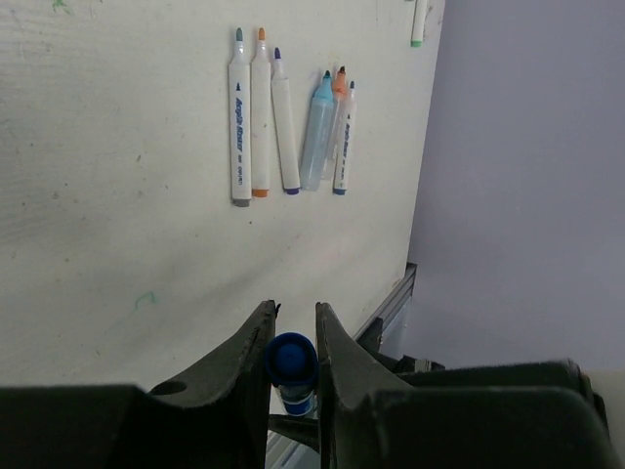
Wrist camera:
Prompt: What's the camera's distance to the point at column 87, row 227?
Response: about 0.182 meters

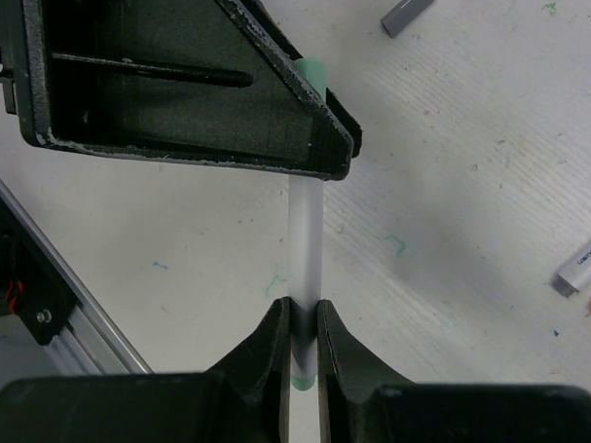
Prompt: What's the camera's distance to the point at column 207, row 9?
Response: about 0.099 meters

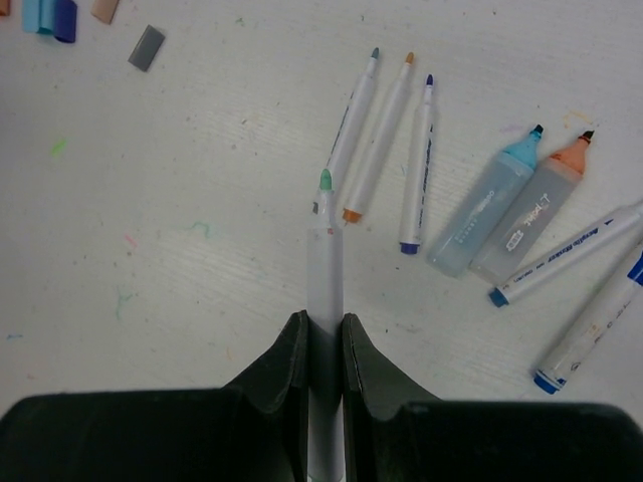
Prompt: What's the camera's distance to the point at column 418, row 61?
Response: about 0.249 meters

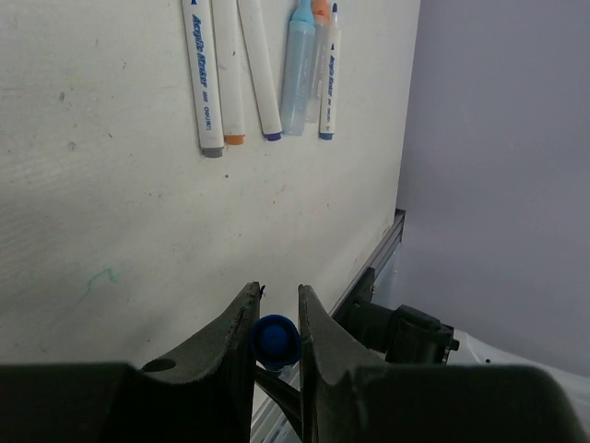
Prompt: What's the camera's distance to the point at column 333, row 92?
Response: about 0.321 meters

